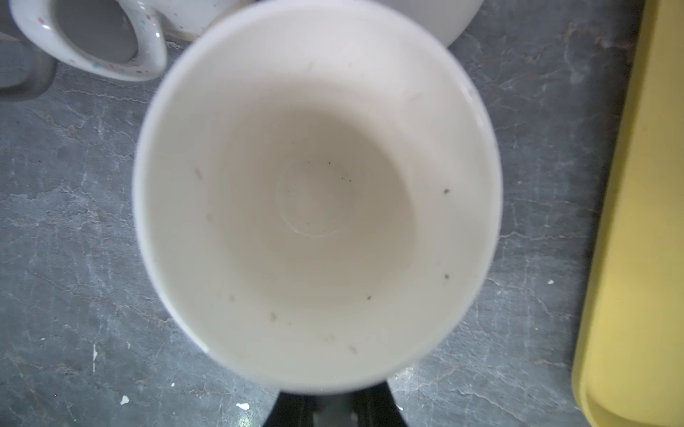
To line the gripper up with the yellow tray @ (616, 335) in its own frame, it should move 16 centimeters right and 3 centimeters down.
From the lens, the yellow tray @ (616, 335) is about 13 centimeters away.
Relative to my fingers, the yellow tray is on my right.
